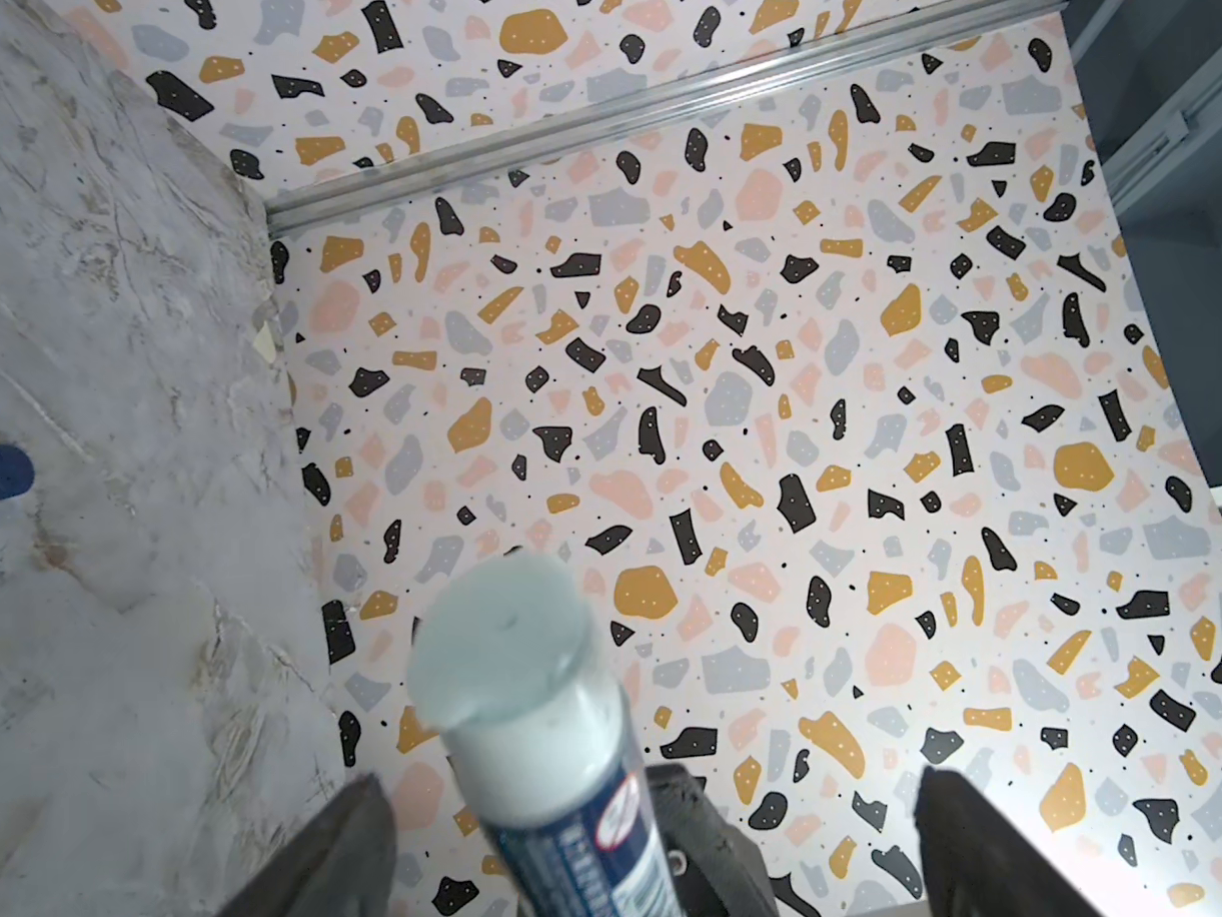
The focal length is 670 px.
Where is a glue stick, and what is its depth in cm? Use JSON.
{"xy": [601, 865], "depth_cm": 9.6}
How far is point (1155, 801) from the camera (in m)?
0.668
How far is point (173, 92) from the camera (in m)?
0.597
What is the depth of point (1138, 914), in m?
0.650
